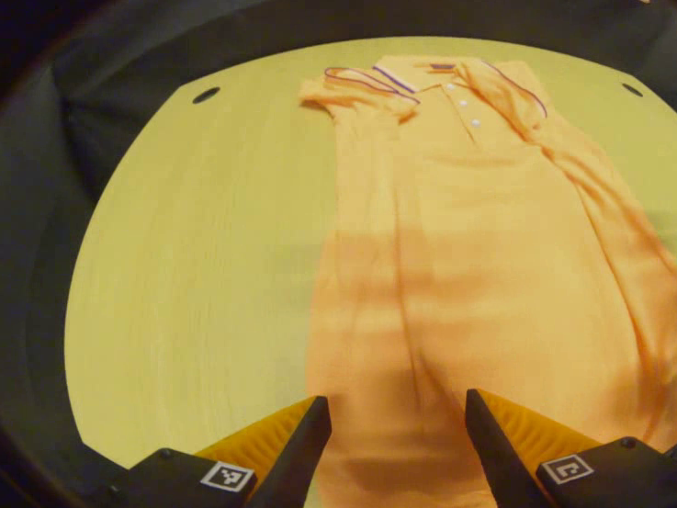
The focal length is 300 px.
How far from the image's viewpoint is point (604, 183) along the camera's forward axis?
0.186m

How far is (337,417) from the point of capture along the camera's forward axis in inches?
6.33

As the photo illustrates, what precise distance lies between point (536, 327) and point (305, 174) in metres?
0.246

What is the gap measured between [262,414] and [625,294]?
299 mm

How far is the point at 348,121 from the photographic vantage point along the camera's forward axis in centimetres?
29.4

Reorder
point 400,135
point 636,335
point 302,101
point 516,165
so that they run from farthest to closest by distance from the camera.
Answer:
point 302,101 → point 400,135 → point 516,165 → point 636,335

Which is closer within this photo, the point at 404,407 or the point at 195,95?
the point at 404,407

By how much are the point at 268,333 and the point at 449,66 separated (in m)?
0.475

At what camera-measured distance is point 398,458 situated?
0.139 metres

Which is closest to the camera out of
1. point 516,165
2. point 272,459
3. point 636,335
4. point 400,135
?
point 272,459

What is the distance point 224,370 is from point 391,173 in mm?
226

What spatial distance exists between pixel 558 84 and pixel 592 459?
1.772ft

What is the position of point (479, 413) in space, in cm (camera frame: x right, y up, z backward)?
(6.1, -8.3, -10.4)

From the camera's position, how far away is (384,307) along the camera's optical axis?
18.9 cm

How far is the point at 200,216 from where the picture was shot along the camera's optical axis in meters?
0.278

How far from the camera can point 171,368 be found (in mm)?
206

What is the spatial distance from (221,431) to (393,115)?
0.366 meters

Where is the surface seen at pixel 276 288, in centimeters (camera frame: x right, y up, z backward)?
(-4.8, -2.9, -21.8)

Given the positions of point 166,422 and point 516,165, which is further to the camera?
point 516,165

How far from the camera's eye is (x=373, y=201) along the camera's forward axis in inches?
9.07

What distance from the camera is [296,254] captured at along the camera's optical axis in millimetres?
229

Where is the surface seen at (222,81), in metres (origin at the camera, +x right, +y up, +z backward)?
(-0.257, 0.398, -0.471)

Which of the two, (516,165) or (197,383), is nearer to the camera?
(197,383)
